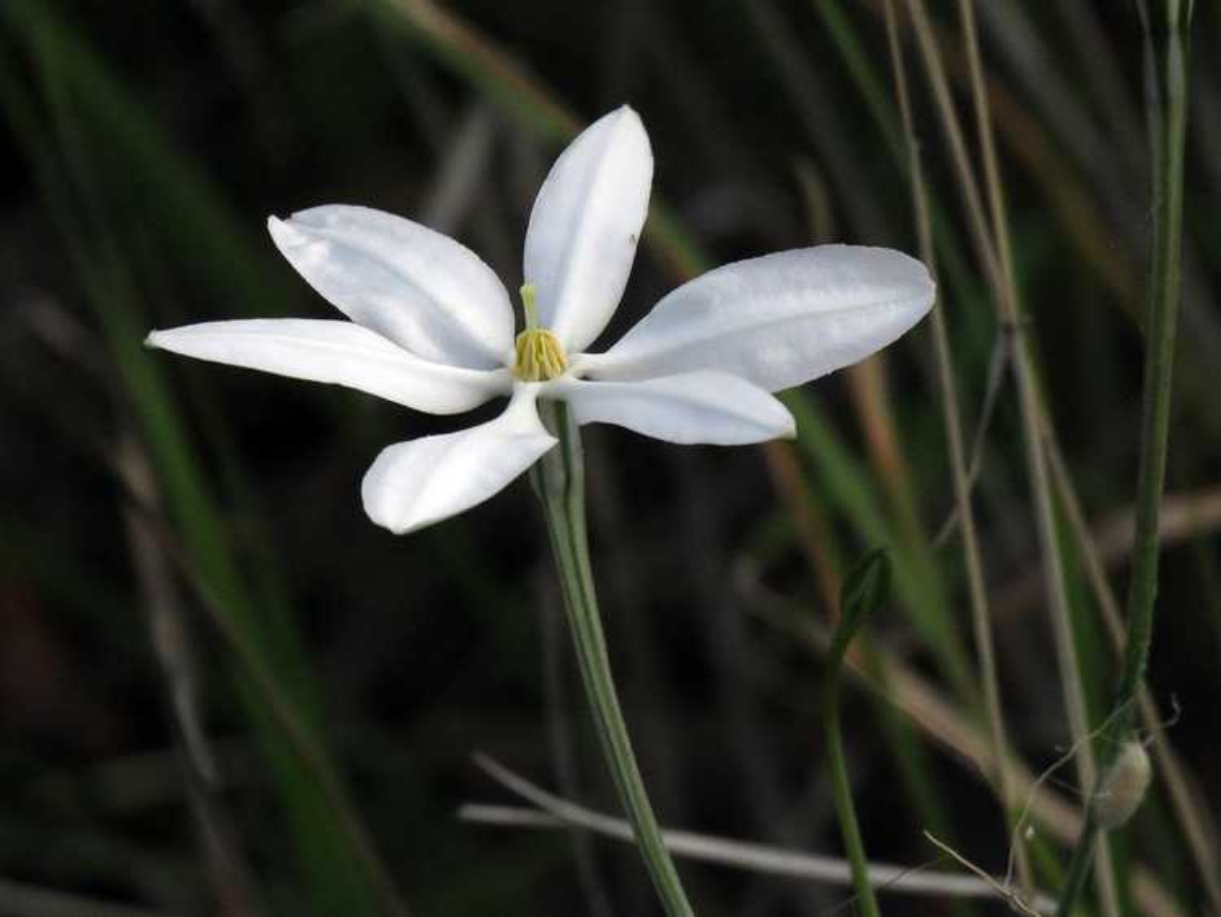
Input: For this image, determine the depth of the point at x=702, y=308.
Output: About 188 mm.
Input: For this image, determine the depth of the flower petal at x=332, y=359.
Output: About 179 mm.
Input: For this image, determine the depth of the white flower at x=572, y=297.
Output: About 202 mm.
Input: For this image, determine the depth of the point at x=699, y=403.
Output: About 172 mm.
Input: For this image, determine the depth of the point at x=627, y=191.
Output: About 203 mm.
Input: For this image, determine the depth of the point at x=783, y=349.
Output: About 181 mm.
